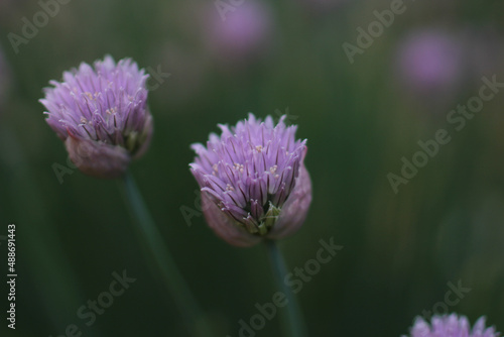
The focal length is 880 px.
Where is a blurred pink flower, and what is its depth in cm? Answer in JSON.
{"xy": [430, 61], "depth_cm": 29.8}
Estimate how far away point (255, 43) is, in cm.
31.2
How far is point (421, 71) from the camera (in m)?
0.298
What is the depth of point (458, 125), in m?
0.306
